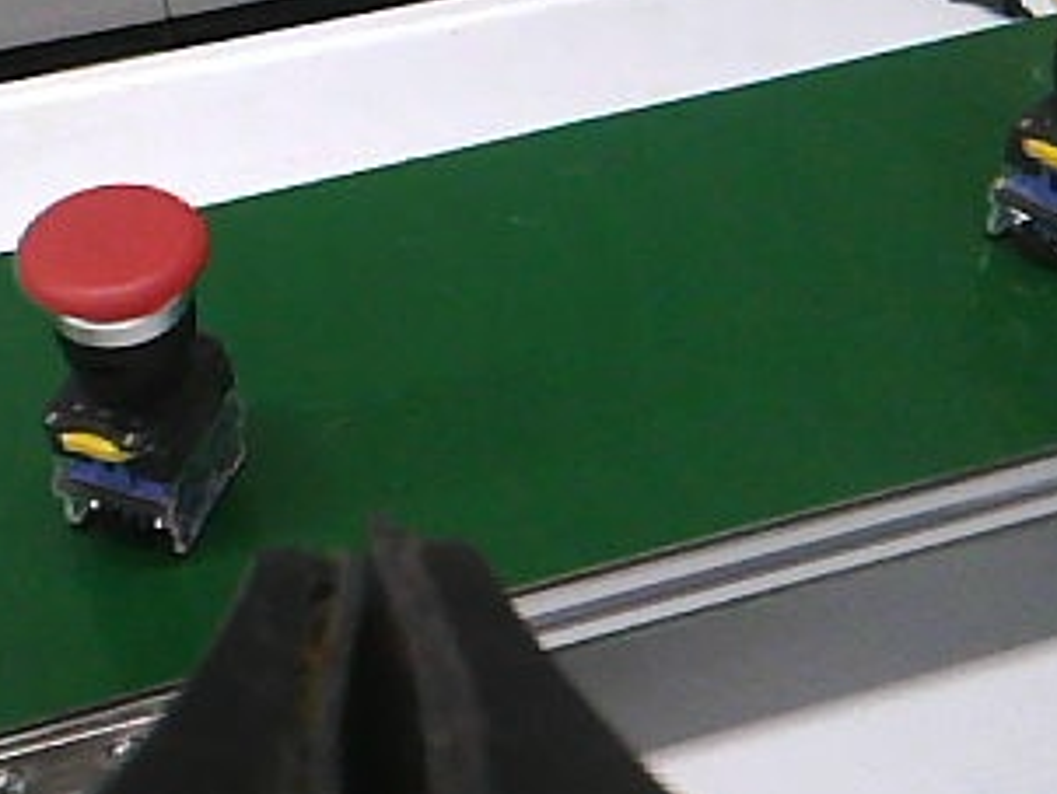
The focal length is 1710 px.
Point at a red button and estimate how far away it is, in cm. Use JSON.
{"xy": [113, 253], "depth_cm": 32.4}
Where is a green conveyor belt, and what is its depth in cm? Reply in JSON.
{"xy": [610, 341], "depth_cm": 41.2}
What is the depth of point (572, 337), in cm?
41.4
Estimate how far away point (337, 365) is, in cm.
41.3
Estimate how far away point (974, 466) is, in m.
0.374
